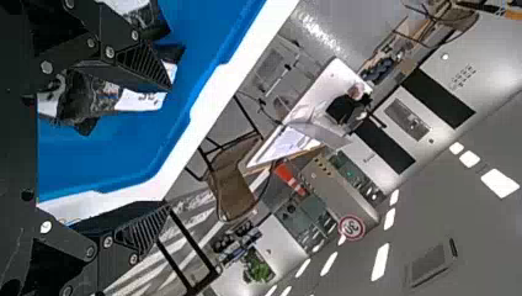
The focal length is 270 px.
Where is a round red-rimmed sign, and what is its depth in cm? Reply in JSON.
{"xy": [352, 228], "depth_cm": 470.6}
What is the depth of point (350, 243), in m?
7.734
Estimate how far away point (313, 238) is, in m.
9.877
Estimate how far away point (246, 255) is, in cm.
919.2
